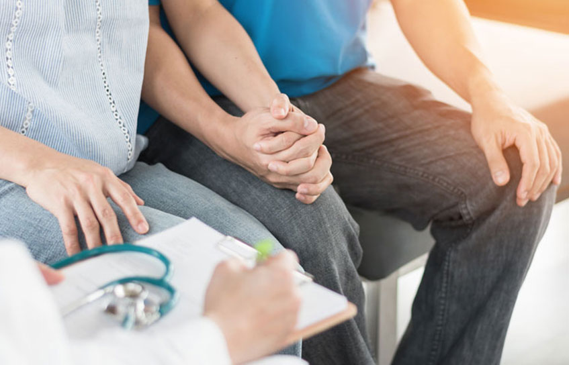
Camera-wise, point x=217, y=125 or the stethoscope chest piece, which is closer?
Answer:
the stethoscope chest piece
Need depth of the clipboard at x=187, y=280 from the camera.
Answer:
3.7 feet
Report the depth value at the stethoscope.
Answer:
3.5 feet
How far from the clipboard at x=187, y=280 is the stethoscope chest piece at x=132, y=305?
Answer:
0.3 feet
Compute the depth of point x=62, y=41 in camera coordinates.
Answer:
4.7 feet
depth of point x=89, y=66
Answer:
4.9 feet
